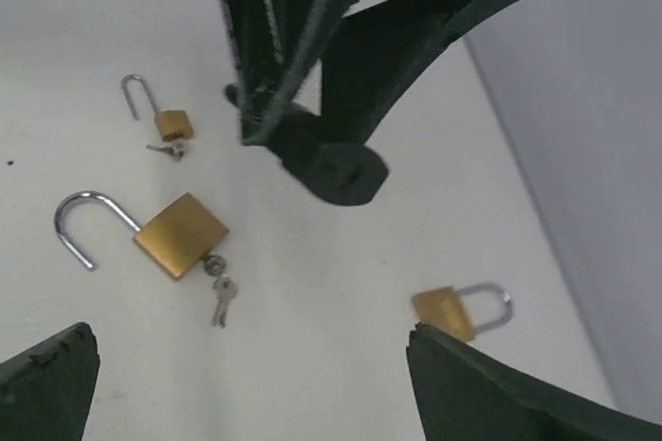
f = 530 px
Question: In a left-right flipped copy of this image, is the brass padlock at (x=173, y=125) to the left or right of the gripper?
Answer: right

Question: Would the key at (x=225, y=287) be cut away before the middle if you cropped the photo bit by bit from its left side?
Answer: yes

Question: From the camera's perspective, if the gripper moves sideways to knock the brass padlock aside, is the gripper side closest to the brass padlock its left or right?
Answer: left

